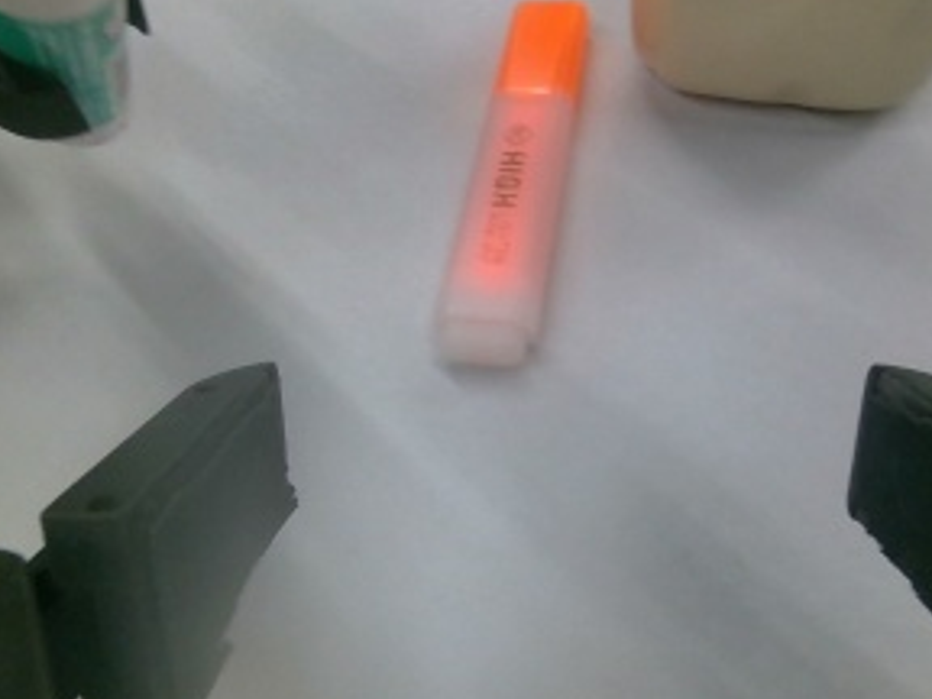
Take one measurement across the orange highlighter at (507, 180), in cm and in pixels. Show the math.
Physical size ≈ 2.3 cm
Edge pixels: (473, 175), (560, 189)
Apparent size = √((560 - 473)² + (189 - 175)²) = 88 px
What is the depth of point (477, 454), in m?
0.164
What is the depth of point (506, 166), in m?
0.184
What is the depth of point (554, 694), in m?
0.139
